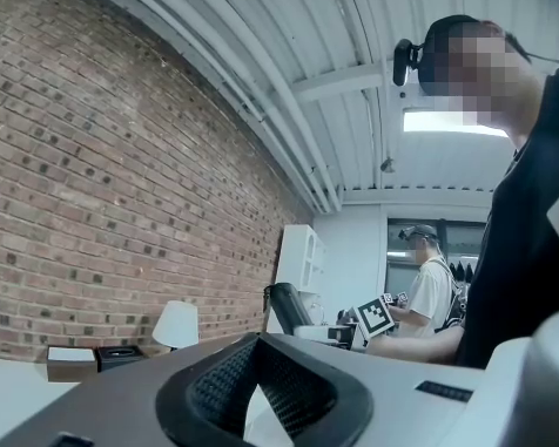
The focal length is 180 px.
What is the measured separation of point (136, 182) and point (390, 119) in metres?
2.239

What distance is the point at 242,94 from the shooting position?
118.0 centimetres

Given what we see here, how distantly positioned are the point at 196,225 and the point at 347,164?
2.227m

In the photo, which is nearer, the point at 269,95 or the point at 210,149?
the point at 210,149

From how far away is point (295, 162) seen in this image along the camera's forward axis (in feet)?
6.563

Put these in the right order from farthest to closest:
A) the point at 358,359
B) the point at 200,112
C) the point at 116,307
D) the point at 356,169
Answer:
1. the point at 356,169
2. the point at 200,112
3. the point at 116,307
4. the point at 358,359

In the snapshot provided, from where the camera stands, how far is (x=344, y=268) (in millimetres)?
2511

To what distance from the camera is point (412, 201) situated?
254.8 centimetres

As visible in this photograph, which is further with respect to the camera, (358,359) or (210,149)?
(210,149)

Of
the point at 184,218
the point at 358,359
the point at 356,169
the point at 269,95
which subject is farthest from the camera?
the point at 356,169

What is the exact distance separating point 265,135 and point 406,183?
7.665 ft

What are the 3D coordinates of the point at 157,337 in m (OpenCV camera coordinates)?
(-0.514, 0.487, 0.559)

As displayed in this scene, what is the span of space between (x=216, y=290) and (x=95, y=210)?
0.871 metres

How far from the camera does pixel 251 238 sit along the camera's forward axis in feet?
4.924

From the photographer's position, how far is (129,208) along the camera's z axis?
65.2 cm

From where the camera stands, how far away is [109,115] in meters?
0.543

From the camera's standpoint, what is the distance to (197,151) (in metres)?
1.021

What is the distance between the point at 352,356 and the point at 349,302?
260.0 centimetres

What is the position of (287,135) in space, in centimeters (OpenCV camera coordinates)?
(8.1, -79.7, 154.7)

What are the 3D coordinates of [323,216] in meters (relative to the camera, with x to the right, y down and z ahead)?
(0.739, -0.123, 2.982)

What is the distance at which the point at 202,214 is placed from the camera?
1.047 meters

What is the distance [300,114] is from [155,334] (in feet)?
5.616

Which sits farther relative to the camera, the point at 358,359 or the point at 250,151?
the point at 250,151
